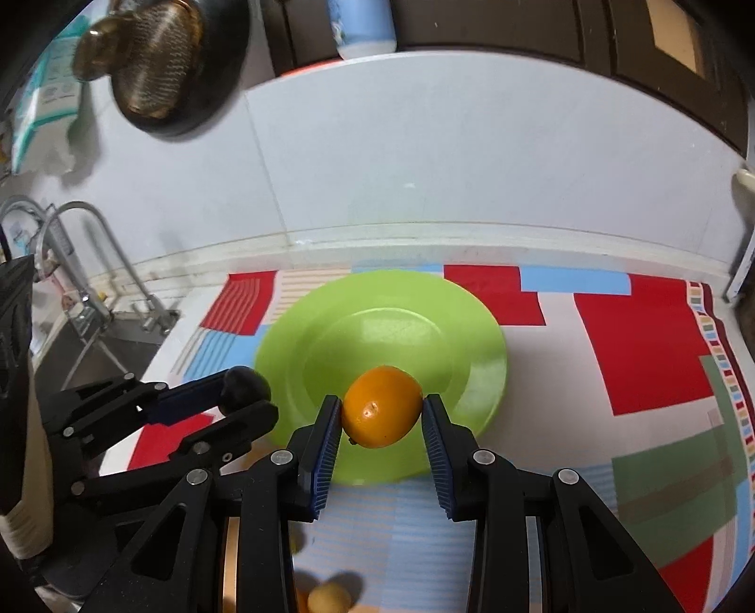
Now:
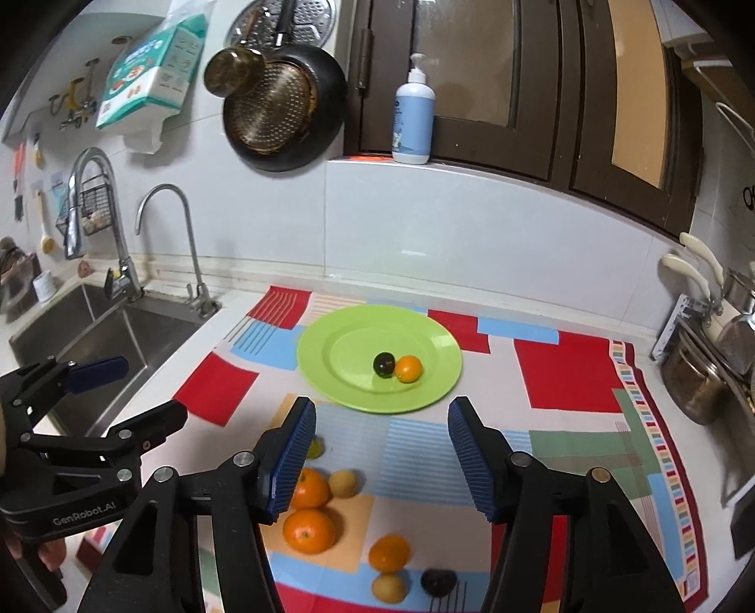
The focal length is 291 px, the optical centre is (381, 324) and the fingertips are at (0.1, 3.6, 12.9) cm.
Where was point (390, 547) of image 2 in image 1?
out of view
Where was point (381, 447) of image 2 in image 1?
[386, 533]
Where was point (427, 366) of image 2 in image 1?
[452, 362]
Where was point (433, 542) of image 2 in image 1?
out of view
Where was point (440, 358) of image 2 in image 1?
[471, 344]
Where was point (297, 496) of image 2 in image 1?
out of view
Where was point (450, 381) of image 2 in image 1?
[494, 382]
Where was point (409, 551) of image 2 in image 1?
out of view
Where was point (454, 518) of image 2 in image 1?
out of view
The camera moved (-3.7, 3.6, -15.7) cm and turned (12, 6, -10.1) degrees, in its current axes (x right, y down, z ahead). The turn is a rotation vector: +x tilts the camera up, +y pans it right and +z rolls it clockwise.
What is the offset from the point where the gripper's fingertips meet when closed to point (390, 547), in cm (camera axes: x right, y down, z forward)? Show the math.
In image 1: out of view, so can't triangulate
Estimated depth ≈ 17.0 cm
Right of the camera ≈ 0.6 cm
Down from the camera ≈ 16.7 cm
Offset = (right, down, depth) − fingertips = (0.6, 16.7, 17.0) − (0.1, 3.6, 12.9) = (0.5, 13.1, 4.1) cm
Would closing now pinch that exact spot? no
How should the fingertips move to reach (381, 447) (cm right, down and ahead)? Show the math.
In image 1: (386, 533)
Lens distortion: too large to triangulate
Estimated depth ≈ 27.8 cm
Right of the camera ≈ 0.0 cm
Down from the camera ≈ 12.6 cm
Offset = (right, down, depth) − fingertips = (0.0, 12.6, 27.8) − (0.1, 3.6, 12.9) = (-0.1, 9.0, 14.9) cm
Would closing now pinch that exact spot? no
